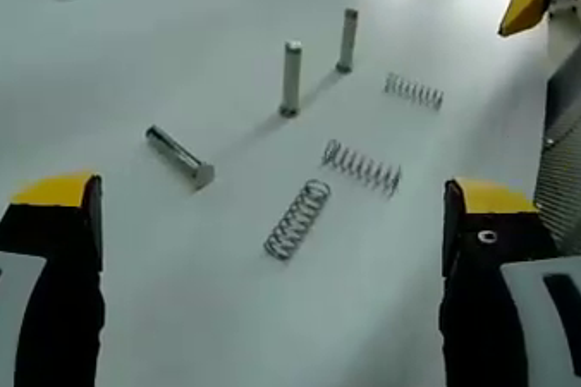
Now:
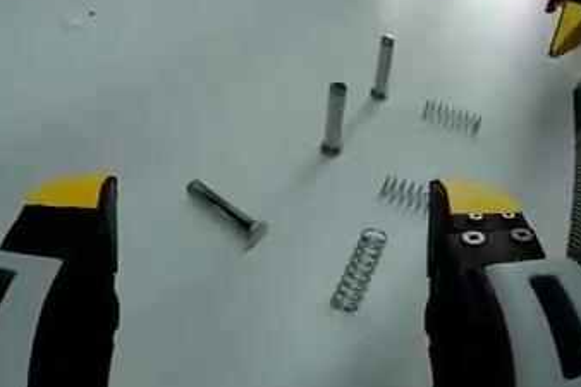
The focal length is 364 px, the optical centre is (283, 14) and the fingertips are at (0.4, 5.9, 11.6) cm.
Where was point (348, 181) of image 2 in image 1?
[301, 140]
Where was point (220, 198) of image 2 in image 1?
[175, 143]
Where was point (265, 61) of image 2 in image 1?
[241, 35]
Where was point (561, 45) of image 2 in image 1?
[511, 24]
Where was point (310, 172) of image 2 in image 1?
[266, 130]
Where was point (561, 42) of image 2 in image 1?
[511, 20]
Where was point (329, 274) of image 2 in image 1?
[266, 221]
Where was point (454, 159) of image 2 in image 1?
[413, 131]
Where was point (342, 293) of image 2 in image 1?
[276, 239]
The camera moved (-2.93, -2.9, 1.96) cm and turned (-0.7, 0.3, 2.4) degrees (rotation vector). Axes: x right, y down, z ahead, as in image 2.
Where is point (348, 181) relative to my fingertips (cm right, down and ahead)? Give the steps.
Match in image 1: (301, 140)
Lens distortion: too large to triangulate
Depth ≈ 22.5 cm
Right of the camera ≈ 4.4 cm
Down from the camera ≈ 11.2 cm
From the fingertips = (right, down, depth) - fingertips = (4.4, 11.2, 22.5) - (0.4, 5.9, 11.6) = (4.0, 5.3, 10.9) cm
Between the fingers? no
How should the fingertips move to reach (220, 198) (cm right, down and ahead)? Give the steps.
Match in image 1: (175, 143)
Lens distortion: too large to triangulate
Depth ≈ 20.3 cm
Right of the camera ≈ -3.9 cm
Down from the camera ≈ 11.4 cm
From the fingertips = (right, down, depth) - fingertips = (-3.9, 11.4, 20.3) - (0.4, 5.9, 11.6) = (-4.3, 5.5, 8.7) cm
Between the fingers? no
